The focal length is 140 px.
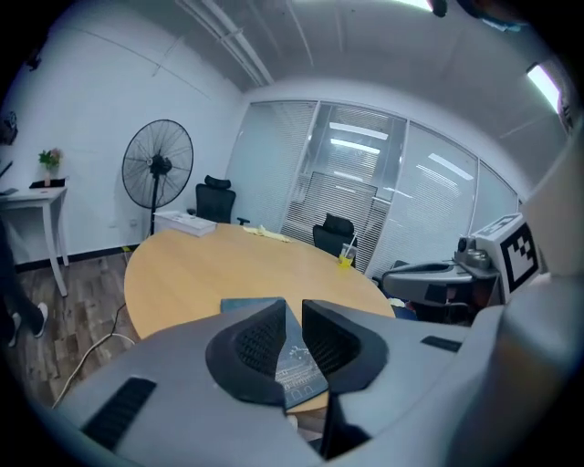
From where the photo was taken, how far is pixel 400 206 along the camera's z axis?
1183 millimetres

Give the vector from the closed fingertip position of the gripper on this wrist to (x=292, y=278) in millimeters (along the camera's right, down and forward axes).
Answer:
(-9, 103, 340)

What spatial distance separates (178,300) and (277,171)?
63.80 inches

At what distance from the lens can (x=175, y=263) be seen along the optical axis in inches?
12.02

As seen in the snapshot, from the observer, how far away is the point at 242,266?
422mm

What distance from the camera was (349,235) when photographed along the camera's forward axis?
1288 mm

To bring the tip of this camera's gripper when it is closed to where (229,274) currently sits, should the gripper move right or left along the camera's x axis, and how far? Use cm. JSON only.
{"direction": "left", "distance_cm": 18.6}

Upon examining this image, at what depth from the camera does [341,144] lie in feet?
4.418

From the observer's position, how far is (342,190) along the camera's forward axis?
4.599 ft

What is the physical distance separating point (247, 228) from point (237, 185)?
117.0 centimetres

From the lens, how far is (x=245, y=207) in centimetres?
174.5

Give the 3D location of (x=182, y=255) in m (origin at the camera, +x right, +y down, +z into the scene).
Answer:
(-0.333, 0.071, 0.350)

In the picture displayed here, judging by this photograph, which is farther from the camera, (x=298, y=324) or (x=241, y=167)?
(x=241, y=167)

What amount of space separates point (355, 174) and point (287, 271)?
133.7cm

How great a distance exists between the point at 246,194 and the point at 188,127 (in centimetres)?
117.8

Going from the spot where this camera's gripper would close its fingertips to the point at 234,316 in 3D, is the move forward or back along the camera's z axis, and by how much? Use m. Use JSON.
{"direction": "back", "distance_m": 0.036}

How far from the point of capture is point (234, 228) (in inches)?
32.28

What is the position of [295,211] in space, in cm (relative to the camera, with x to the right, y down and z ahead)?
(3.0, -24.9, 158.8)

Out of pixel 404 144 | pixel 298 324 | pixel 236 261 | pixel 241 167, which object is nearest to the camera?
pixel 298 324

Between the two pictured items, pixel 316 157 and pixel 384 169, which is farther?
pixel 316 157

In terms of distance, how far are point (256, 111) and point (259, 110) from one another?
0.045 metres

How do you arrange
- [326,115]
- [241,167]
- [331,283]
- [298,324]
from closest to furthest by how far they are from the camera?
[298,324] → [331,283] → [326,115] → [241,167]

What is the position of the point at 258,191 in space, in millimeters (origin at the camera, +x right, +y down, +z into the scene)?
(-428, -524, 1670)

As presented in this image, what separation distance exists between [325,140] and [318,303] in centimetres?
175.8

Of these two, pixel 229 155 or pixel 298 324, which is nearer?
pixel 298 324

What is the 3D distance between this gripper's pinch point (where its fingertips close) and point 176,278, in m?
0.318

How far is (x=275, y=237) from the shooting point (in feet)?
2.886
